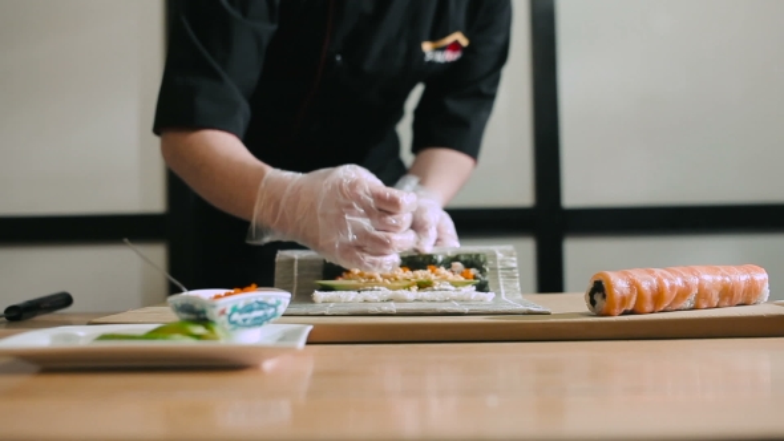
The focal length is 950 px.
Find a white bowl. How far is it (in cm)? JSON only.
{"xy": [233, 310], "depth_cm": 75.6}
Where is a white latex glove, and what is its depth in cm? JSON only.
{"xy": [336, 215], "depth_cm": 115.1}
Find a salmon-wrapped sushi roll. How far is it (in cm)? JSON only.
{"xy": [675, 288], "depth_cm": 96.7}
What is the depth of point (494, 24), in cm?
157.3
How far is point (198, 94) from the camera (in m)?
1.212
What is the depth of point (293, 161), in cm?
151.4
